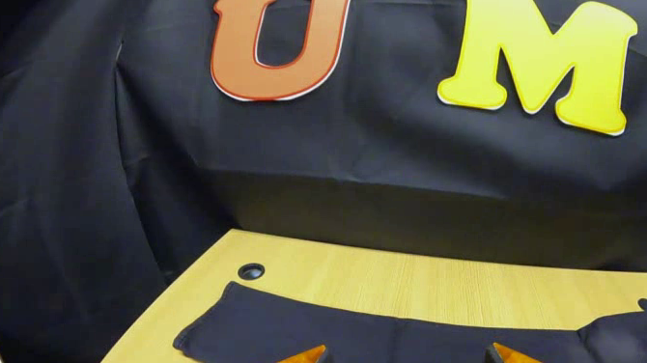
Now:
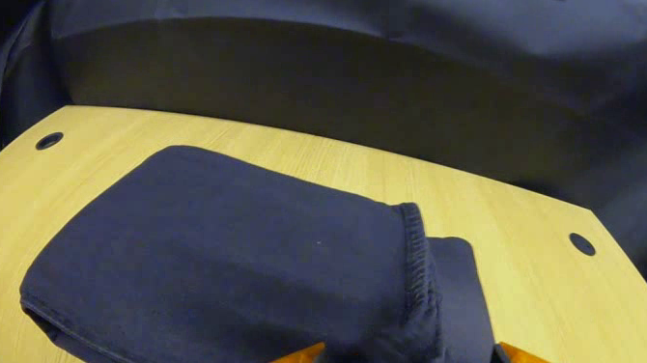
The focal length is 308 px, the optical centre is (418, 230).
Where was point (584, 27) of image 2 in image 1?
[636, 155]
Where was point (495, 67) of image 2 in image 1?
[582, 204]
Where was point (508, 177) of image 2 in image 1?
[595, 266]
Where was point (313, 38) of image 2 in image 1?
[465, 202]
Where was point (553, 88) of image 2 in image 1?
[619, 205]
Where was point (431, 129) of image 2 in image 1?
[545, 249]
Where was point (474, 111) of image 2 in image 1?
[571, 233]
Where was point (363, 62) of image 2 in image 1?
[500, 216]
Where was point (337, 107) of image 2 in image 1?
[485, 244]
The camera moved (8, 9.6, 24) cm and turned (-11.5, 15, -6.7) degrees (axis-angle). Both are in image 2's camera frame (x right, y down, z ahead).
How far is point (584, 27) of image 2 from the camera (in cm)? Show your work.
Match in image 1: (636, 155)
Lens distortion: too large to triangulate
Depth ≈ 29.3 cm
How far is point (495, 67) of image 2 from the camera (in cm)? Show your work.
Match in image 1: (582, 204)
Lens distortion: too large to triangulate
Depth ≈ 33.3 cm
